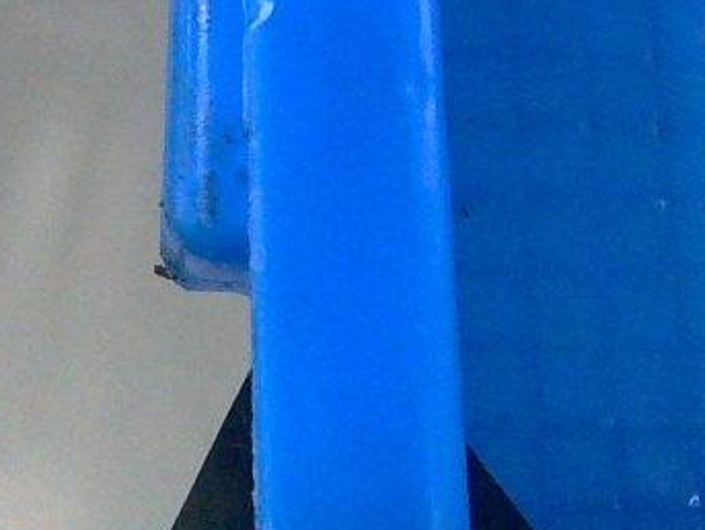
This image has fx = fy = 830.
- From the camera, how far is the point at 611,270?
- 0.232 meters
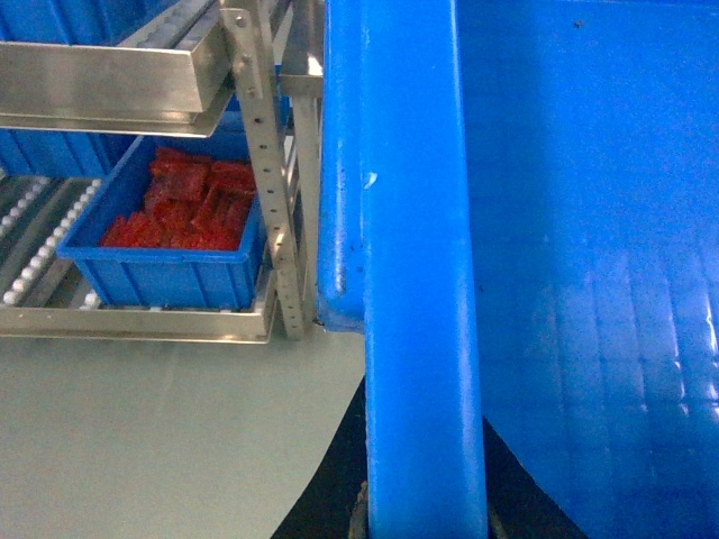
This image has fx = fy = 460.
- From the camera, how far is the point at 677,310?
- 0.232 meters
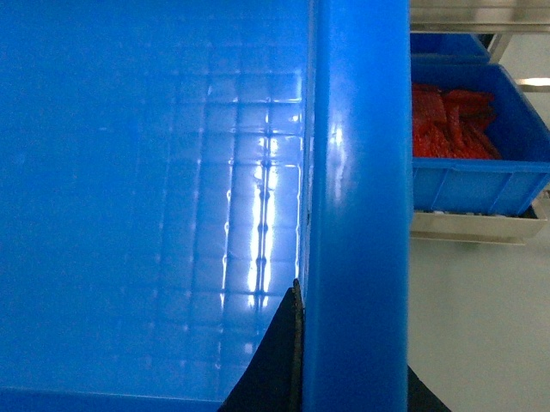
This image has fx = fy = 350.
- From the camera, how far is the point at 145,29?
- 0.256 meters
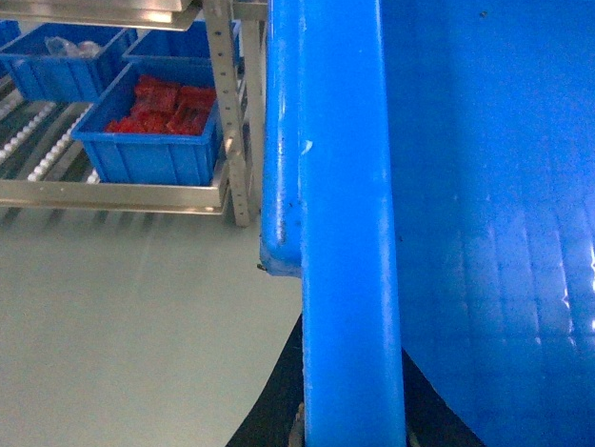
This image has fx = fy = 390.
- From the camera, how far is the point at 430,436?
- 0.060 meters
